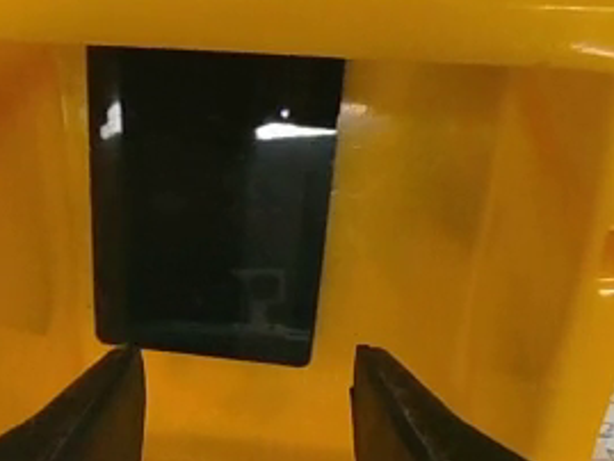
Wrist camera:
> If you measured from the camera, how much farther would the point at (x=307, y=427) be than the point at (x=220, y=99), in cm? Round it.
5
> How far does the camera sit from the point at (x=443, y=1), in cm? Round it.
11
> Range to the point at (x=106, y=110), in cm? Round it.
19
